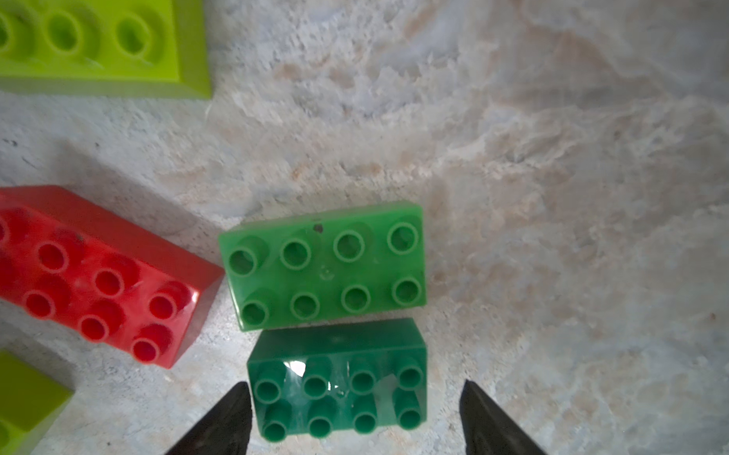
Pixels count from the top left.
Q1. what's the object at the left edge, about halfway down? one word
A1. Brick

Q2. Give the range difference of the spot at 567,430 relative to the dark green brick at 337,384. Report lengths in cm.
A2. Estimated 4.3 cm.

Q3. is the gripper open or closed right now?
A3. The gripper is open.

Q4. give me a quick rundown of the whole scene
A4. Several toy building bricks lie on a mottled grey and beige surface, mostly on the left side and in the middle. There are two green ones close together, a red one to their left, and two lime ones cut off by the left edge. Two dark gripper tips show at the bottom, and the right side of the surface is empty.

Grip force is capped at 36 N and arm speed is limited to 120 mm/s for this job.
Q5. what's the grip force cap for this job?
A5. The grip force cap is 36 N.

